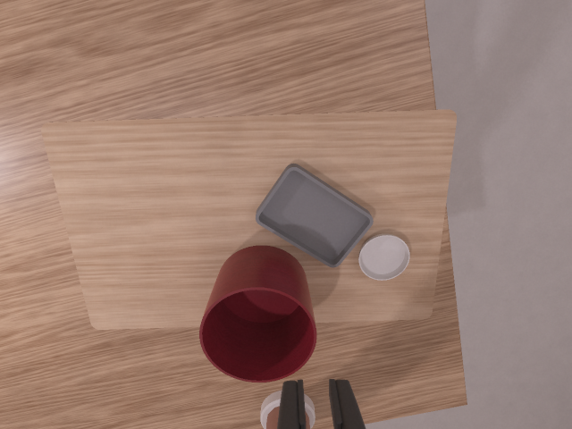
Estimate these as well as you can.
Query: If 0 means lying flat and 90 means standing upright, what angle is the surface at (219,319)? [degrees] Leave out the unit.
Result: 87
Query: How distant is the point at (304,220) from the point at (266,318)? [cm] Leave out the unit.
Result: 16.6
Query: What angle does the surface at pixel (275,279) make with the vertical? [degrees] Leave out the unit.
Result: 2
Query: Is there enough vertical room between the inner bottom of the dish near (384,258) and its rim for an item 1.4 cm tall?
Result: No.
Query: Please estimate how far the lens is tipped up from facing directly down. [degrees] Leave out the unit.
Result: 22
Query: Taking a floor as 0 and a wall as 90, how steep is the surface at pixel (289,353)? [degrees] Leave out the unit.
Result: 88
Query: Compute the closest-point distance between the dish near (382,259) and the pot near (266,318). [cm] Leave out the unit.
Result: 7.6
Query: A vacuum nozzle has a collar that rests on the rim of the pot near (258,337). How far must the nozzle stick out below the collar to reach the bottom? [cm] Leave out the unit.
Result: 10.9
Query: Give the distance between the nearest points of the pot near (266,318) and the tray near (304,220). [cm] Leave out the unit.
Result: 1.9
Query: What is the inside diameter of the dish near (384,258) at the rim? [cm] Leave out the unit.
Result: 6.7
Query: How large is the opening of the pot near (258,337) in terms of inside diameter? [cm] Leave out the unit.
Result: 13.2
